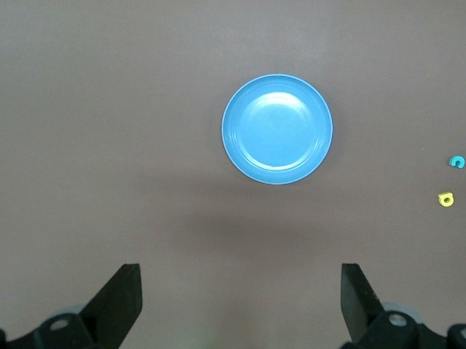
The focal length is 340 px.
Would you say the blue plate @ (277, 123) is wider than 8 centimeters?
yes

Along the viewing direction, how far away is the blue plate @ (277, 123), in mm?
~620 millimeters

